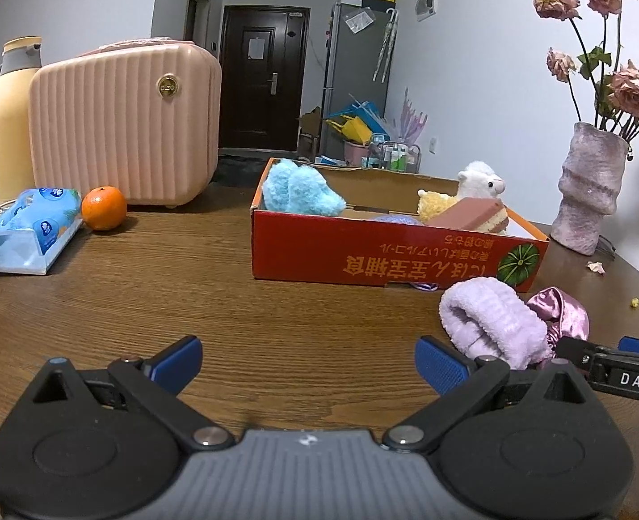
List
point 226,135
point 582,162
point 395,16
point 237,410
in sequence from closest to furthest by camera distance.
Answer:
point 237,410
point 582,162
point 395,16
point 226,135

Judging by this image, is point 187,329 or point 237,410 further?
point 187,329

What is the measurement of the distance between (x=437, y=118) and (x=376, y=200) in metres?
1.48

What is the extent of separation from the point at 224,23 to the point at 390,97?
2.81 meters

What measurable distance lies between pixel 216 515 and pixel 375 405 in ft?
0.59

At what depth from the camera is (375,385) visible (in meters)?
0.22

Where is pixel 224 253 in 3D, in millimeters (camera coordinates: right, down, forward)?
(-103, -7, 354)

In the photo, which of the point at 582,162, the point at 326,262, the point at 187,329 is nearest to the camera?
the point at 187,329

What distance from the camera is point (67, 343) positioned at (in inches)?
7.87

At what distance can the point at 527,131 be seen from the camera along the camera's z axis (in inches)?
36.43

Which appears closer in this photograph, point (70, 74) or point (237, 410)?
point (237, 410)

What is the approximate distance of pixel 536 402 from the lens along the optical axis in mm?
63

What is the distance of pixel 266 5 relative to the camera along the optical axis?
3.49 meters

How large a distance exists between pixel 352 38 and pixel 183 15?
5.421 ft

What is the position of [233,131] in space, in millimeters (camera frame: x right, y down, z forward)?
(-1209, -1826, 4403)

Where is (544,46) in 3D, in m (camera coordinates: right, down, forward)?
(0.754, -0.701, 0.749)

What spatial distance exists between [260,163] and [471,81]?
41.25 inches

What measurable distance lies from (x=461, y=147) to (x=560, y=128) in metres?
0.68

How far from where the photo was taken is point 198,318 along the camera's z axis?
25.5 centimetres

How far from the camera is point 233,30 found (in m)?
3.66

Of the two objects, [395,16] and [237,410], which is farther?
[395,16]

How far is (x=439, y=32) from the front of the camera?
1.56 metres

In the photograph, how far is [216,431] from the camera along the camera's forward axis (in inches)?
2.40
